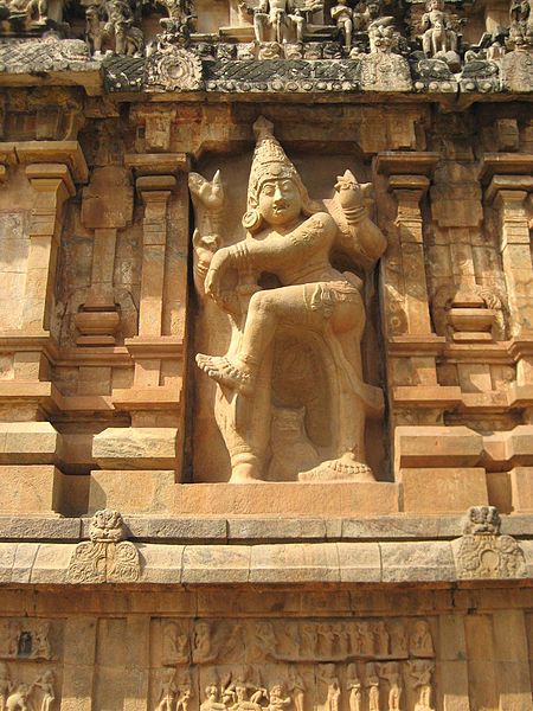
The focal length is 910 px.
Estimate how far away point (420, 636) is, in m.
7.500
